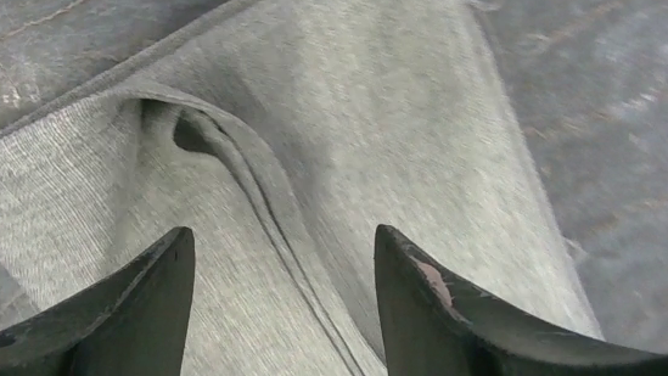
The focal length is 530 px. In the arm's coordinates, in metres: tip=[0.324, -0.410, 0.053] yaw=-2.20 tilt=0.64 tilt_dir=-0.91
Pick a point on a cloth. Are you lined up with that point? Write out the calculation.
Cloth: pixel (308, 122)
Where the gripper would land if lowered straight down: (262, 200)
Error right in the picture ≈ 0.016 m
Error up in the picture ≈ 0.027 m
Picture right, in the arm's axes = (cos(yaw), sin(yaw)) = (cos(-2.20), sin(-2.20)) = (-0.589, -0.808)
Picture up, in the arm's axes = (-sin(yaw), cos(yaw)) = (0.808, -0.589)
Move = error right × picture right + error up × picture up = 0.016 × (-0.589, -0.808) + 0.027 × (0.808, -0.589) = (0.012, -0.029) m
Target = tip + move = (0.324, -0.410) + (0.012, -0.029) = (0.336, -0.439) m
Distance to move = √(0.012² + (-0.029)²) = 0.031 m
Lined up (within 0.02 m)? 0.031 ≥ 0.02, so no
